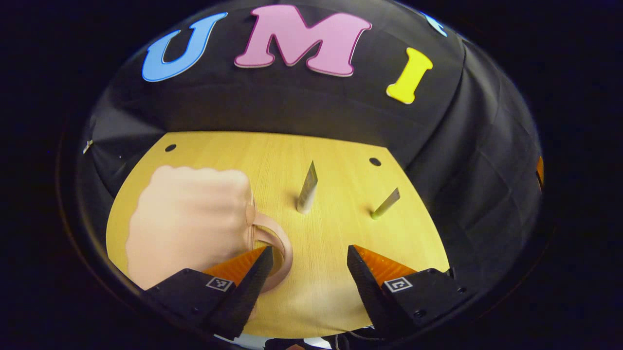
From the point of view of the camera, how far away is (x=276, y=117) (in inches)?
20.19

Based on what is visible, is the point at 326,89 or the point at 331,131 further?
the point at 331,131

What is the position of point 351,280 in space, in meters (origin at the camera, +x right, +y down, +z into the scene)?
(0.087, 0.246, 0.256)

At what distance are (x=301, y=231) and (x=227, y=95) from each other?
0.519 metres

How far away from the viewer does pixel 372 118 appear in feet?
1.716

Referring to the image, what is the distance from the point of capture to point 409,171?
30.83 inches

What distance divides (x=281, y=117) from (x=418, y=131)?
2.040 feet

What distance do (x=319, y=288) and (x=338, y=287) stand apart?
0.040m

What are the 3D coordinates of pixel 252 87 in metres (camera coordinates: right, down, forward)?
(-0.183, -0.327, 0.389)

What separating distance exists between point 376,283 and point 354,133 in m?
0.619

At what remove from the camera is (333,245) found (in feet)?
1.032

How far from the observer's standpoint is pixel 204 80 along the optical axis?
1.028 ft

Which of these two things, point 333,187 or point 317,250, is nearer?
point 317,250

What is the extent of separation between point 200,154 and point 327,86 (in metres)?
0.488

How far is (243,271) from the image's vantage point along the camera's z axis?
8.6 centimetres

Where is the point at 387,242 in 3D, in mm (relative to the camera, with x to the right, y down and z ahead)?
(201, 192, 339)

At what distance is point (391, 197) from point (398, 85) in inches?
17.59

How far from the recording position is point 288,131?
57.1 cm

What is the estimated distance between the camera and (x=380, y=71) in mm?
353

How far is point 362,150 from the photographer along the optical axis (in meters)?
0.632

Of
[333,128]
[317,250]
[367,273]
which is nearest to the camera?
[367,273]

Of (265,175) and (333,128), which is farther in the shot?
(333,128)

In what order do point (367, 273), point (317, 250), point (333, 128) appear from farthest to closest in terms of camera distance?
point (333, 128) > point (317, 250) > point (367, 273)
